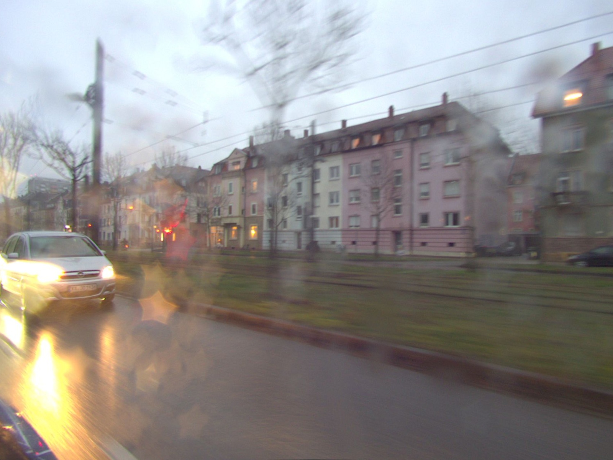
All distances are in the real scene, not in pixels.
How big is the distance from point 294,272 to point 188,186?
21693 mm

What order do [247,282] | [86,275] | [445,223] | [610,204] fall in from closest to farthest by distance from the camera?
[86,275] → [247,282] → [610,204] → [445,223]

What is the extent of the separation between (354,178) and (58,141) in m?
33.9

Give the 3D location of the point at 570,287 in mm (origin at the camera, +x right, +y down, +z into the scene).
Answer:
(7272, 1547, 10352)

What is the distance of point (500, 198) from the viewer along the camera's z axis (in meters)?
43.3

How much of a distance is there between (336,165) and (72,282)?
135ft

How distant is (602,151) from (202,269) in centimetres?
3149

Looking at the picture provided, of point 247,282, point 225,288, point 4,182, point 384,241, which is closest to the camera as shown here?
point 225,288

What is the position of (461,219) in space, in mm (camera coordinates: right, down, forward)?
(15097, -971, 36875)

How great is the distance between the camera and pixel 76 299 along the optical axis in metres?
8.47

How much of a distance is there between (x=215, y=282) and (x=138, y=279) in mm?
2942

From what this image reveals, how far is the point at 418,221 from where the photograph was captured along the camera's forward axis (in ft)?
131

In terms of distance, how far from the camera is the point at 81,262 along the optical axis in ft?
28.2

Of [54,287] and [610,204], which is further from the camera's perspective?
[610,204]

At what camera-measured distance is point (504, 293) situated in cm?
908

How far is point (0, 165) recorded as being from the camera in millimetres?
23226

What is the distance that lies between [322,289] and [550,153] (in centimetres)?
3093

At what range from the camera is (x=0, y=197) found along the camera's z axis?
25527 millimetres

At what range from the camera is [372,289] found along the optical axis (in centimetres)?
998

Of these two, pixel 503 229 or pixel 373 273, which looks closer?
pixel 373 273

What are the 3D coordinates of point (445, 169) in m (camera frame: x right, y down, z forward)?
(14.00, -5.89, 38.10)

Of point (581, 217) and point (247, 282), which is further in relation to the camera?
point (581, 217)

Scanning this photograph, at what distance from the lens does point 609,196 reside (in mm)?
29074
